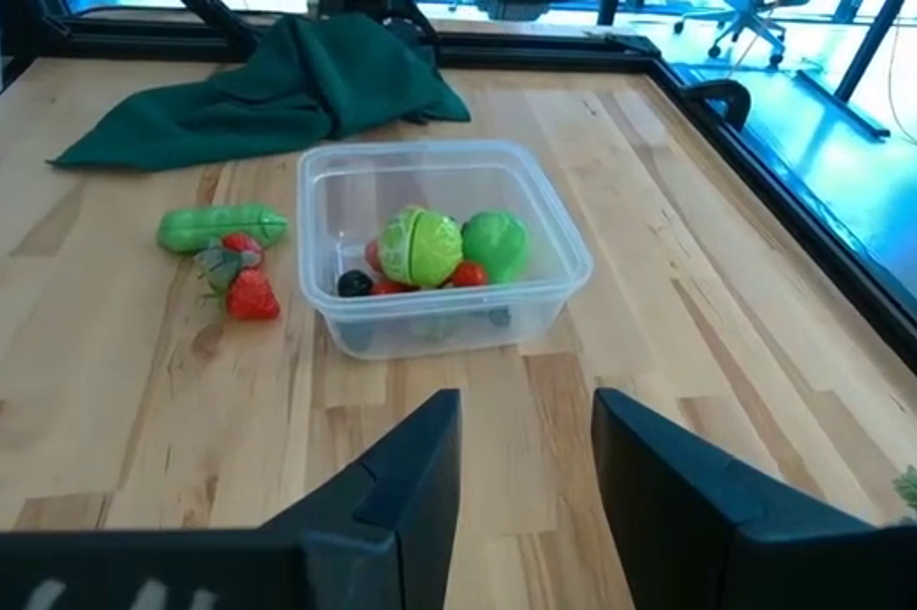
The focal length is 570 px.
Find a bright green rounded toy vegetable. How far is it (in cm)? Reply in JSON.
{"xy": [419, 241], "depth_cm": 36.0}
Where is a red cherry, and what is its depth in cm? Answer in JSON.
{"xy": [372, 246], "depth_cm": 40.4}
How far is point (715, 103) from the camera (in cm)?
65.6
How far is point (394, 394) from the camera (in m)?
0.335
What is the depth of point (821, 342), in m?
0.400
